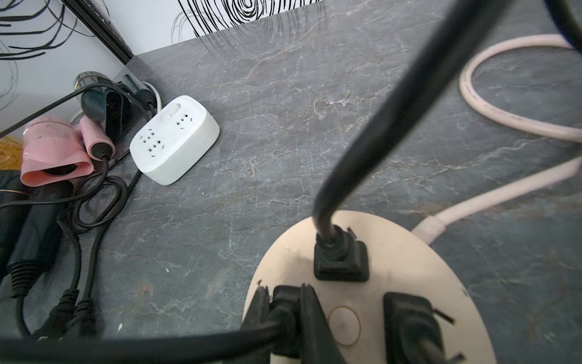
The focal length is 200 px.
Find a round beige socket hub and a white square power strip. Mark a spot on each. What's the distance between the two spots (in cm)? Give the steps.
Round beige socket hub: pixel (407, 267), depth ≈ 9.4 cm
White square power strip: pixel (176, 137), depth ≈ 22.4 cm
Difference in the image plane ≈ 19.4 cm
Depth difference = 22.4 − 9.4 = 13.0 cm
Straight-line distance = √(difference in the image plane² + depth difference²) = √(19.4² + 13.0²) = 23.4 cm
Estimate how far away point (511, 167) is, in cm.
12.6
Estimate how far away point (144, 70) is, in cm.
47.6
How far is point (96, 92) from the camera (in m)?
0.320
